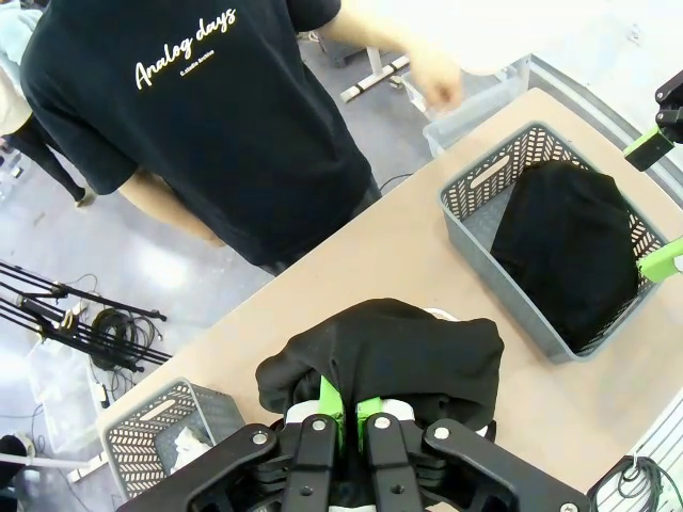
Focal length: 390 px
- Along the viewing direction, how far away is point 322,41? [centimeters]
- About 208.3 cm
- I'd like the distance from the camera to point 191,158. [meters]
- About 0.513 m
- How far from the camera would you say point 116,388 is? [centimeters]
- About 173.1 cm
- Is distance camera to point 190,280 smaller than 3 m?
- Yep
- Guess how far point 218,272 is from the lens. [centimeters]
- About 183.1 cm
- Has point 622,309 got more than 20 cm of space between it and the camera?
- Yep
